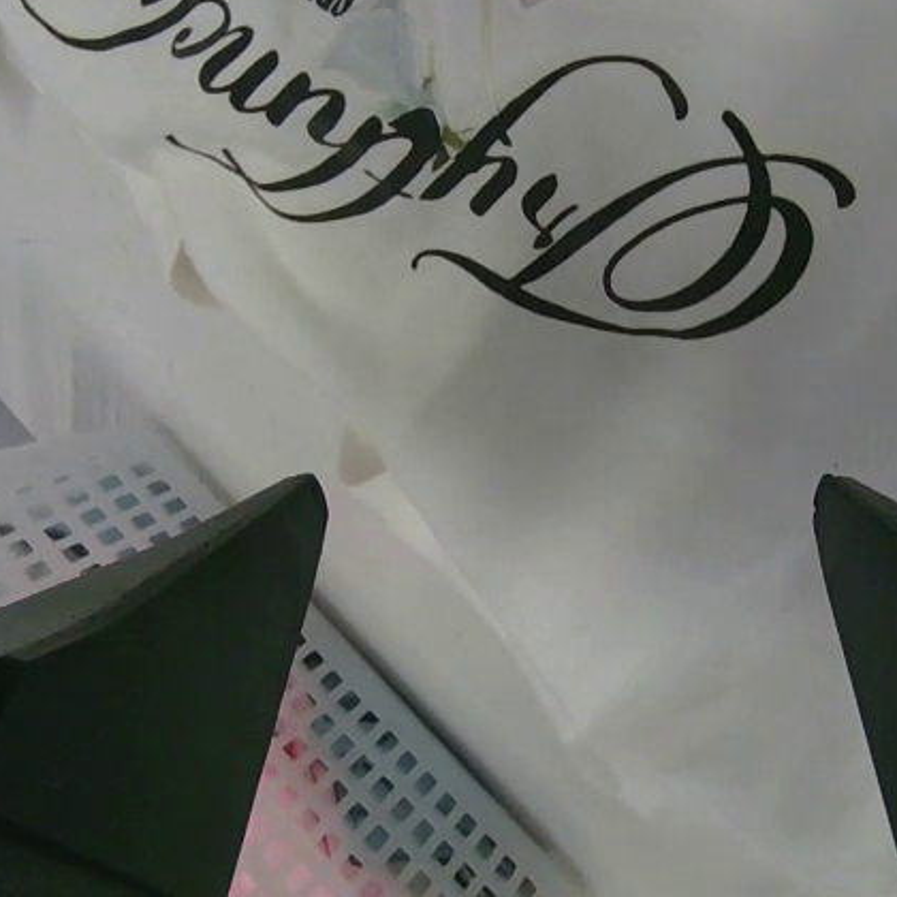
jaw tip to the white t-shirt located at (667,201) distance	55 millimeters
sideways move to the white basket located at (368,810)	Left: 71 millimeters
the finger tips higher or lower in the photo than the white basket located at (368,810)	Higher
